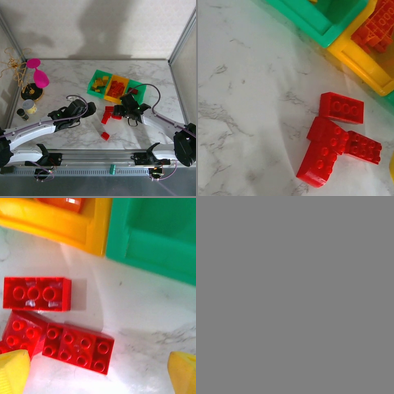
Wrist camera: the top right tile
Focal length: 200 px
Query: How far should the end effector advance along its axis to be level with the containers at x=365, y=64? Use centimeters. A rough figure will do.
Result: 19 centimeters
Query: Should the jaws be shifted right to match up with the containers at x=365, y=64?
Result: yes
